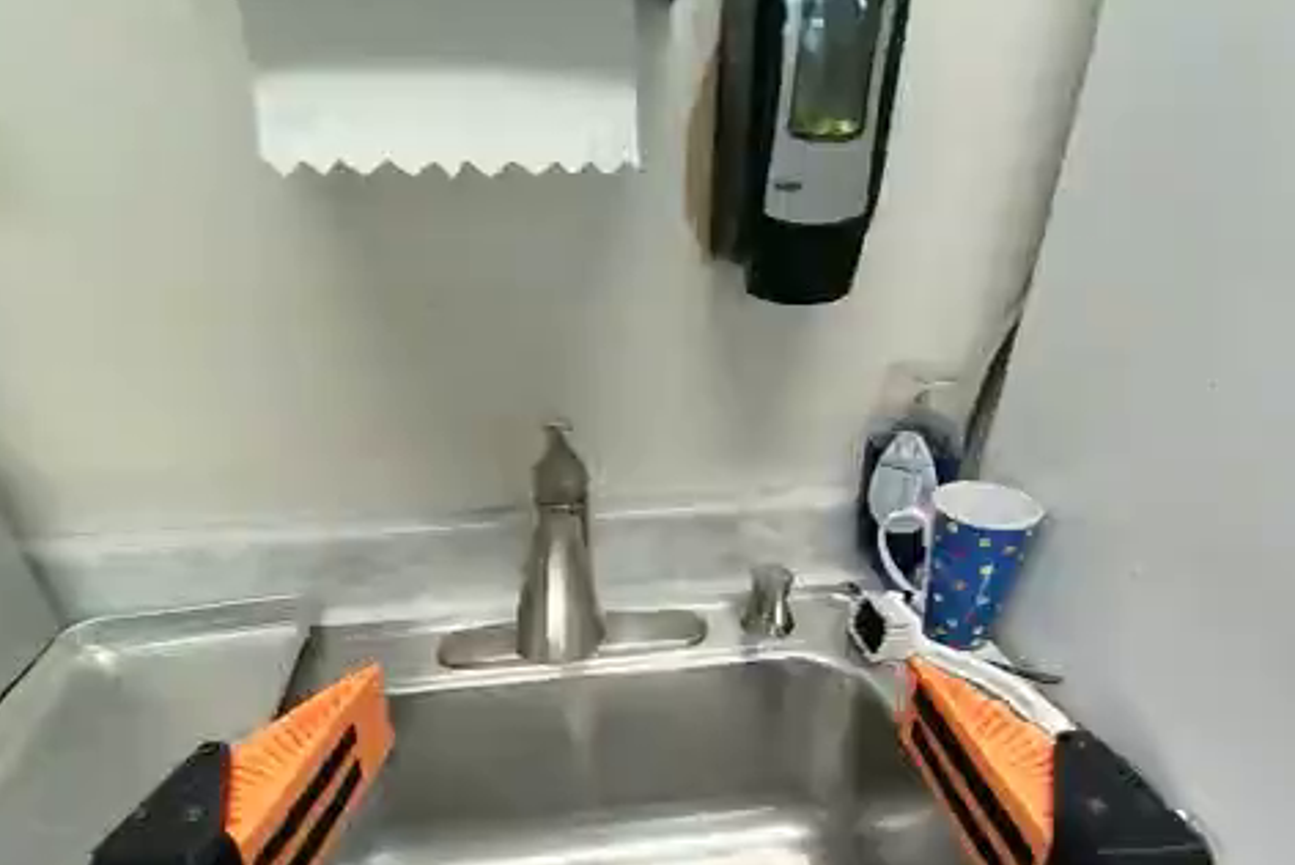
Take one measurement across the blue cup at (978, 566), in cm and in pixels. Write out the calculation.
True span ≈ 7.6 cm
Endpoints: (931, 545), (1014, 582)
Span in the image = √((1014 − 931)² + (582 − 545)²) = 91 px
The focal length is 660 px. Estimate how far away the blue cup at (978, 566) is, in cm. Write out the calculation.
Distance from the camera = focal length × true span / span in the image = 660 × 7.6 / 91 = 55.1 cm
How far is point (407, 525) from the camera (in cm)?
66.2
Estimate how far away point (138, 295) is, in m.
0.534
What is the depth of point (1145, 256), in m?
0.456
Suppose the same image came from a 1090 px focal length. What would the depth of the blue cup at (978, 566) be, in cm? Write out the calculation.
Distance from the camera = focal length × true span / span in the image = 1090 × 7.6 / 91 = 91.0 cm
